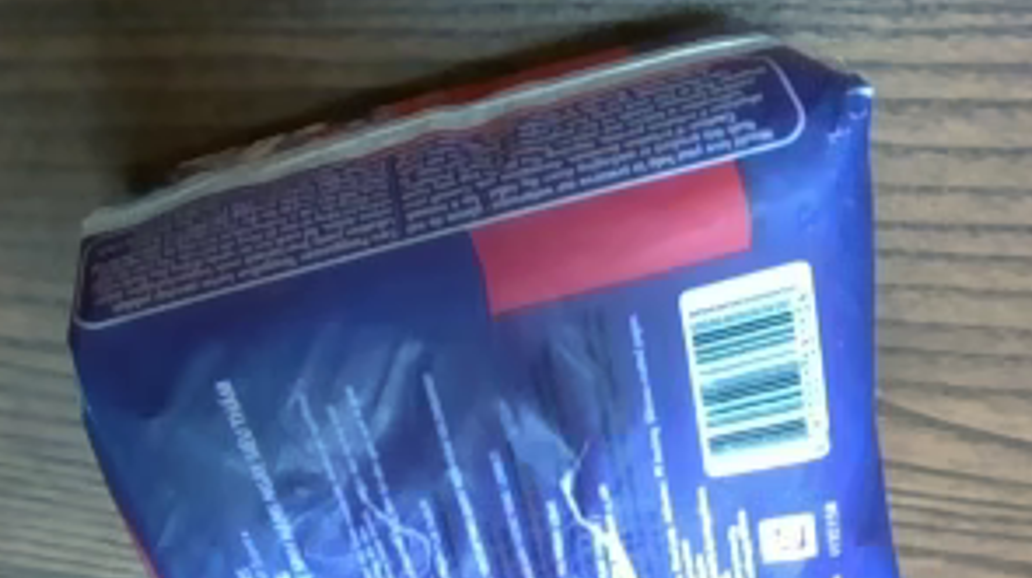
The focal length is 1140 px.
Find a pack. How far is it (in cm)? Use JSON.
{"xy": [470, 331], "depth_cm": 16.0}
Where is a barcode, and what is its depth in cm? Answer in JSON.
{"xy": [750, 317], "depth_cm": 16.0}
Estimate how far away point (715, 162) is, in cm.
15.5
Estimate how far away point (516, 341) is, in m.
0.160
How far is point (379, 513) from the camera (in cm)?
17.4
